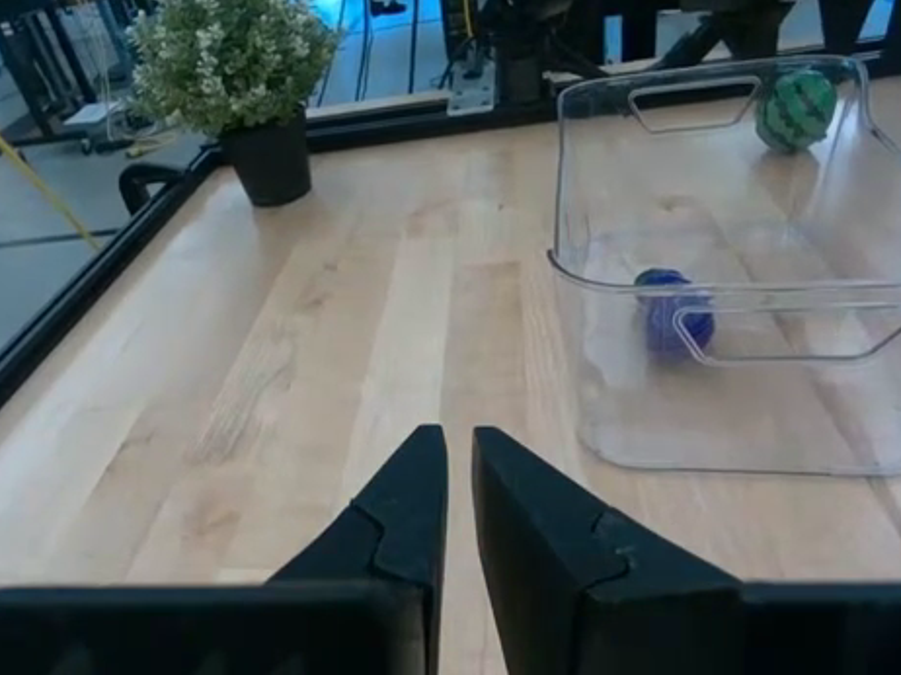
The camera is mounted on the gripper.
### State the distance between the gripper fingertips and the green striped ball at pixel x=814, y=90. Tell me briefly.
The green striped ball at pixel x=814, y=90 sits 0.426 meters from the gripper's fingertips.

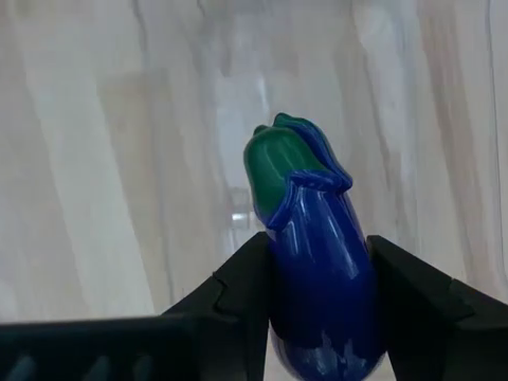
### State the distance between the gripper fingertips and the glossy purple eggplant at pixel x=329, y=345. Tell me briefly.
The glossy purple eggplant at pixel x=329, y=345 sits 0.030 meters from the gripper's fingertips.

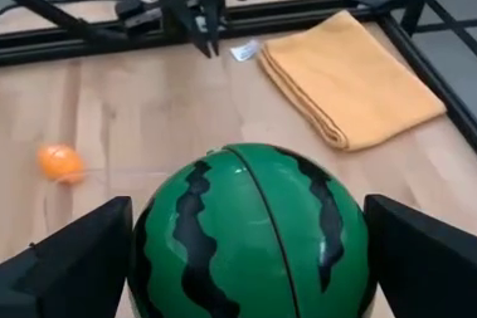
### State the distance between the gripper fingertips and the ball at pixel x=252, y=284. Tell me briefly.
The ball at pixel x=252, y=284 sits 0.034 meters from the gripper's fingertips.

